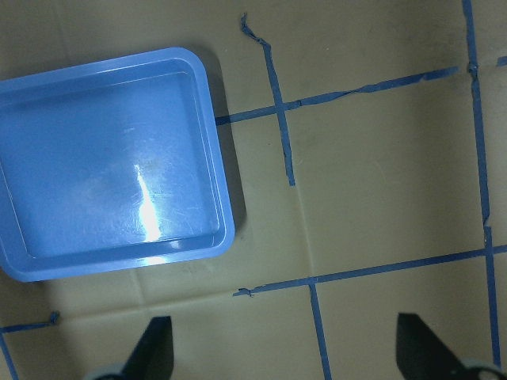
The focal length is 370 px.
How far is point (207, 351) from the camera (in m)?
0.549
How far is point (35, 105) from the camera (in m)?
0.487
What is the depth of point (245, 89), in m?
0.466
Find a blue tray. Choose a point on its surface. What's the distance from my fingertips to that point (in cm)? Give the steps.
Where the fingertips would meet: pixel (282, 322), depth ≈ 16.0 cm
Blue tray: pixel (113, 185), depth ≈ 50.3 cm
Forward = object depth - fingertip depth = 50.3 - 16.0 = 34.3 cm
Right of the fingertips ≈ -20.5 cm
Down from the fingertips ≈ -6.4 cm
Total distance = √(forward² + right² + down²) = √(34.3² + (-20.5)² + (-6.4)²) = 40.5 cm
